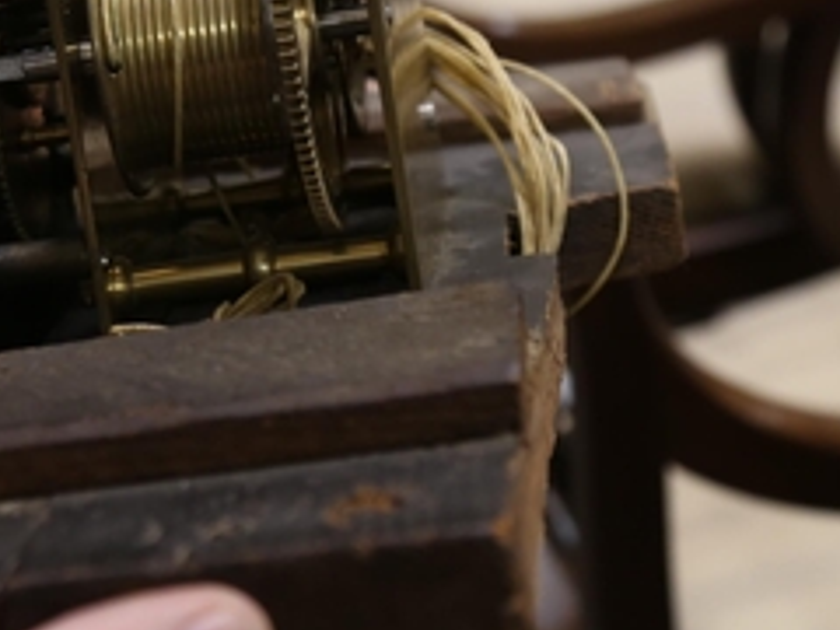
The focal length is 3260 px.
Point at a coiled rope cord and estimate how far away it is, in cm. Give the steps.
Position in the image: (516, 131)
Endpoints: (421, 8), (614, 274)
Size in pixels = √((614 − 421)² + (274 − 8)²) = 329 px
Physical size ≈ 7.5 cm
Distance from the camera = focal length × physical size ÷ size in pixels = 3260 × 7.5 ÷ 329 = 74.3 cm
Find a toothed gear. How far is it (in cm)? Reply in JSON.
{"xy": [292, 26], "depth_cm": 68.1}
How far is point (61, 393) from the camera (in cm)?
63.9
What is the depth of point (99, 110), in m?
0.71
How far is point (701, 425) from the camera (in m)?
0.89
